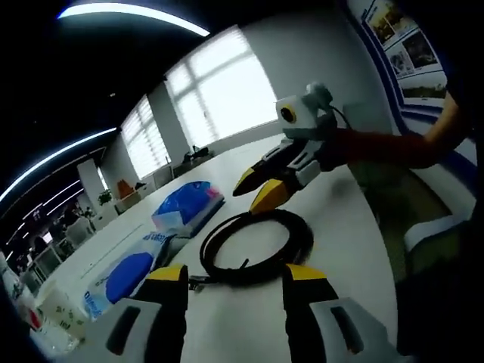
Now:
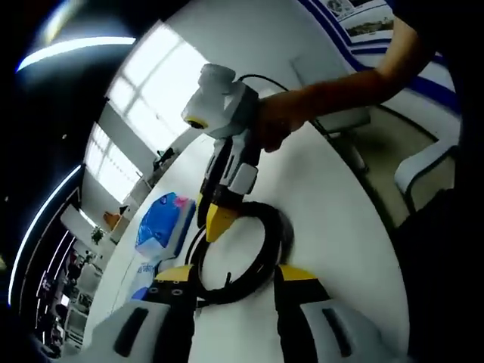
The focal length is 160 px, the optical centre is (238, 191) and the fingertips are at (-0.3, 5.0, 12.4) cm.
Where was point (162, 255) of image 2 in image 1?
[179, 230]
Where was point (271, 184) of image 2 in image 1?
[304, 202]
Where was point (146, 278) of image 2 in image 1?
[152, 245]
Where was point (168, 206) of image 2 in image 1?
[200, 191]
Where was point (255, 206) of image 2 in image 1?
[284, 213]
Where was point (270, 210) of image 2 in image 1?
[298, 220]
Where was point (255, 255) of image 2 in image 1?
[277, 249]
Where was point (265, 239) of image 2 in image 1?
[288, 240]
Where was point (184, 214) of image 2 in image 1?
[212, 204]
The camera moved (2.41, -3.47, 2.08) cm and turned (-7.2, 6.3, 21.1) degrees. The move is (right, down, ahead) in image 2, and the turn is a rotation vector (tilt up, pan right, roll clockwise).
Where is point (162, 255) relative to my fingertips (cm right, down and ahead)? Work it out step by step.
Same point in image 1: (179, 230)
Lens distortion: too large to triangulate
Estimated depth ≈ 23.5 cm
Right of the camera ≈ -13.0 cm
Down from the camera ≈ 10.9 cm
Offset = (right, down, depth) − fingertips = (-13.0, 10.9, 23.5) − (-0.3, 5.0, 12.4) = (-12.7, 5.9, 11.1) cm
Between the fingers? no
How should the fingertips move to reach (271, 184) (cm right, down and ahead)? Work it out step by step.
Same point in image 1: (304, 202)
Lens distortion: small
Without the rotation = (304, 202) rotated by (7.2, -6.3, -21.1) degrees = (281, 162)
Parallax in y = 162 − 184 = -22 px
Pixels from centre = 162 − 191 = -29 px
Depth = (focal length × move down − pixels from centre × move ahead) ÷ parallax = (160 × (-3.47) − (-29) × 2.08) ÷ (-22) = (-555.2 − (-60.32)) ÷ (-22) = -494.88 ÷ (-22) = 22.5 cm
Right of the camera = (x − centre x) × depth ÷ focal length = (271 − 238) × 22.5 ÷ 160 = 4.6 cm
Down from the camera = (y − centre y) × depth ÷ focal length = (184 − 191) × 22.5 ÷ 160 = -1.0 cm
Offset = (right, down, depth) − fingertips = (4.6, -1.0, 22.5) − (-0.3, 5.0, 12.4) = (4.9, -6.0, 10.1) cm
Between the fingers? no
